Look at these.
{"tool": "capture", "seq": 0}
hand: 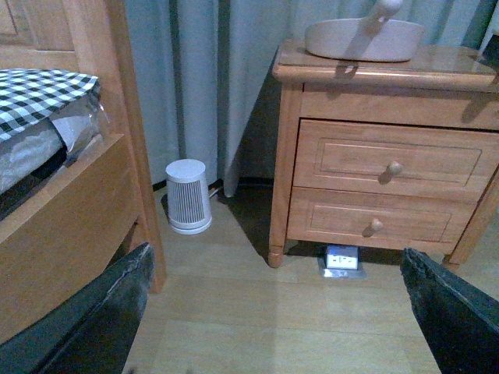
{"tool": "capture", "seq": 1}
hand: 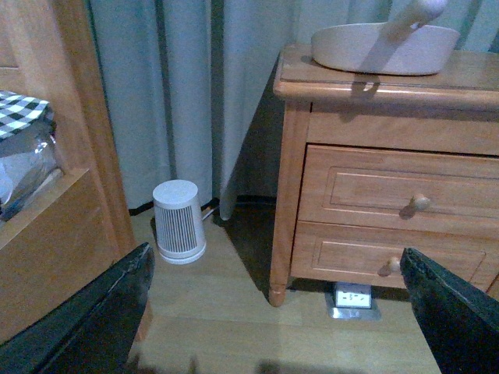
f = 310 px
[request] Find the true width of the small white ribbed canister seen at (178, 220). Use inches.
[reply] ~4.7 inches.
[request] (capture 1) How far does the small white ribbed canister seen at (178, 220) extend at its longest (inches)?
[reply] ~8.8 inches.
